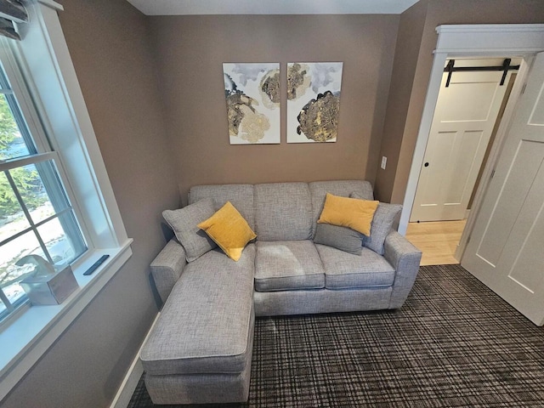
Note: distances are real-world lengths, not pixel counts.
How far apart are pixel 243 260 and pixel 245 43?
6.27 ft

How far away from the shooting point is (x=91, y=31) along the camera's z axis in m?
1.25

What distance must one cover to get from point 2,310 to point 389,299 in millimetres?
2280

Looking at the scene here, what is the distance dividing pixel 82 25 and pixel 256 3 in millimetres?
1212

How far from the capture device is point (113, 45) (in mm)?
1443

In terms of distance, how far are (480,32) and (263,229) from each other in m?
2.35

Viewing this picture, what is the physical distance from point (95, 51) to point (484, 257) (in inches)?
137

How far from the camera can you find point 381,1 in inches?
68.0

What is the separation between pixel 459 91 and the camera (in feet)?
8.96

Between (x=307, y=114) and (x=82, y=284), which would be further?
(x=307, y=114)

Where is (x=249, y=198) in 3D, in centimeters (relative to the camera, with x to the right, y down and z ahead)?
(-23, -6, 225)

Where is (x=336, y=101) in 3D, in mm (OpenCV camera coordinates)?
(638, -1018, 2211)

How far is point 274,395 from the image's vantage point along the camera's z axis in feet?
4.50

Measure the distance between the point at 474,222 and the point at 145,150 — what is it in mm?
3151

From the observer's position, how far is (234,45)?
1995 millimetres

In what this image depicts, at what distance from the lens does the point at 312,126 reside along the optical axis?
90.2 inches

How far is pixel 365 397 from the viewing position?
1.35m

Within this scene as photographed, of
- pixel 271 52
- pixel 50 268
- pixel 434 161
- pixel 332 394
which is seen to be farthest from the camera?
pixel 434 161

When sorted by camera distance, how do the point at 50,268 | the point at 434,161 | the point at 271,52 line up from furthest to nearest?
the point at 434,161
the point at 271,52
the point at 50,268

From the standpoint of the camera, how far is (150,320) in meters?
1.72

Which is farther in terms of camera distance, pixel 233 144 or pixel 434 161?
pixel 434 161

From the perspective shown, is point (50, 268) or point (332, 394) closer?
point (50, 268)

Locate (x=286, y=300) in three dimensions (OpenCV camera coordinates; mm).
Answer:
(112, 773, 1782)
